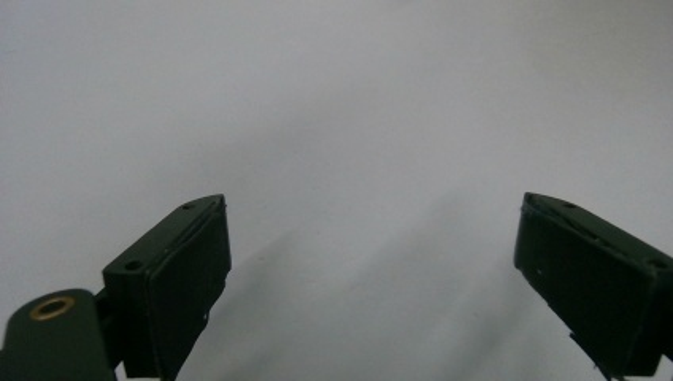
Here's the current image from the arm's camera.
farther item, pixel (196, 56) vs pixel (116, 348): pixel (196, 56)
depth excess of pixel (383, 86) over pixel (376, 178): 26 mm
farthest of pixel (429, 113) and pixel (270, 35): pixel (270, 35)
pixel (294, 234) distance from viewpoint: 123 mm
